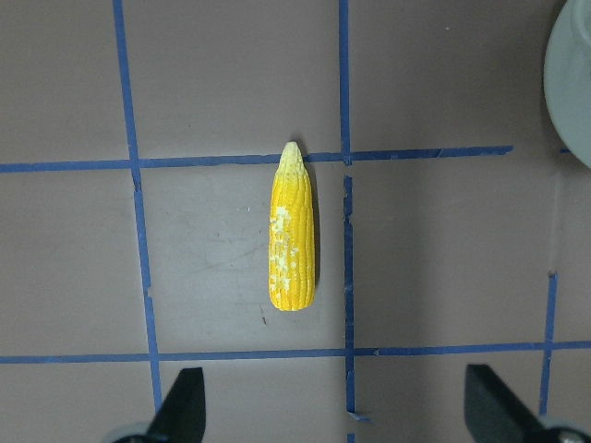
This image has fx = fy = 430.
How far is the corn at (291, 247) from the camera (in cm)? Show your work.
Physical size ≈ 18.0 cm
Endpoints: (291, 142), (291, 310)
Apparent size = 310 - 142 = 168 px
Depth = focal length * physical size / apparent size = 430 * 18.0 / 168 = 46.1 cm
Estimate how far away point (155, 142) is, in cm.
47.9
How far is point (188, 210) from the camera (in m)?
0.497
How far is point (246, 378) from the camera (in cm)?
54.7
